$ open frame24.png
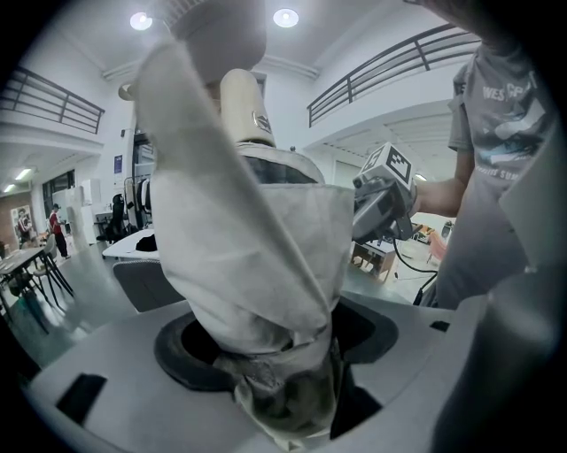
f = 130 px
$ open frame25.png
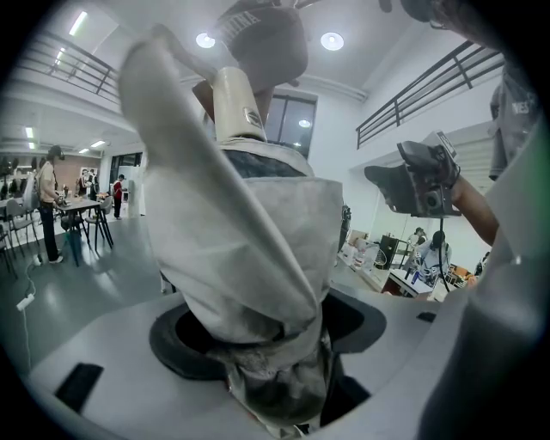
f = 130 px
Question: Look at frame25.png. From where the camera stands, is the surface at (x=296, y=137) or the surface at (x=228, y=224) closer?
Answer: surface at (x=228, y=224)

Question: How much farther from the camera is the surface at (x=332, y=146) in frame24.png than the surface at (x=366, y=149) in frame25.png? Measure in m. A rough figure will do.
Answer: 0.8

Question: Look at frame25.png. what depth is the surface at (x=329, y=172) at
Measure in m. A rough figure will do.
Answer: 3.1

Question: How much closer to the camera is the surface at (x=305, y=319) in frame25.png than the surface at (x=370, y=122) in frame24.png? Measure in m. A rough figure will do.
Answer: 1.5

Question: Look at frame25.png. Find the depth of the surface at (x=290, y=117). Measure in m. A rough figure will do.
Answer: 3.2

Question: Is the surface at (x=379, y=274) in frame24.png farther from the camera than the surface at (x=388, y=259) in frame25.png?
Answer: no

